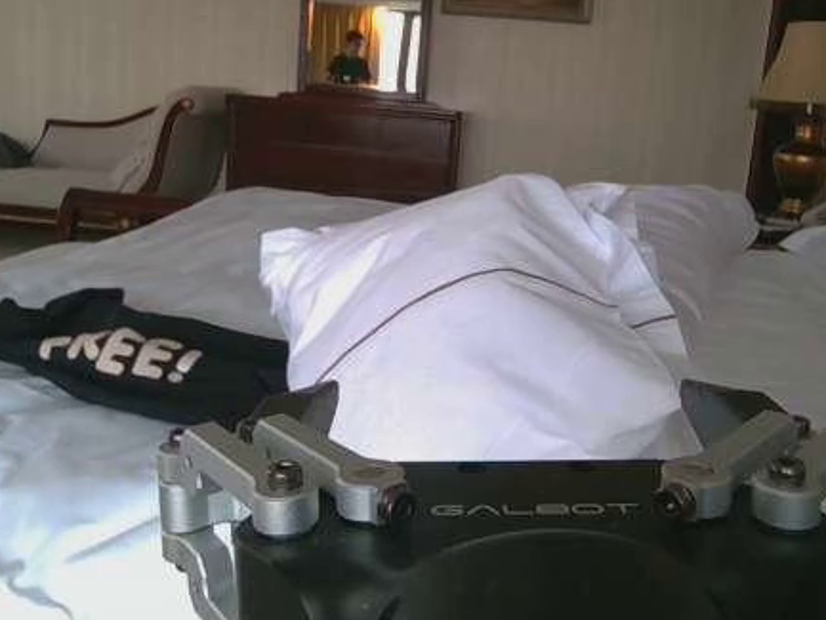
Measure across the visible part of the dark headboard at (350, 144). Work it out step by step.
True span: about 111.3 cm
Endpoints: (230, 134), (458, 153)
Apparent span = sqrt((458 - 230)^2 + (153 - 134)^2) = 229 px
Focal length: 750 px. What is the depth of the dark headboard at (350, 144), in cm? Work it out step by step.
Depth = focal length * true span / apparent span = 750 * 111.3 / 229 = 364.5 cm
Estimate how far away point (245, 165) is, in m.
3.662
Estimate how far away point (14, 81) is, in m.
4.099
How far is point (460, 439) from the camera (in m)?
0.479
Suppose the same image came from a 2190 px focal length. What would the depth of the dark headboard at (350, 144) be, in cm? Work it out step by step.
Depth = focal length * true span / apparent span = 2190 * 111.3 / 229 = 1064.4 cm
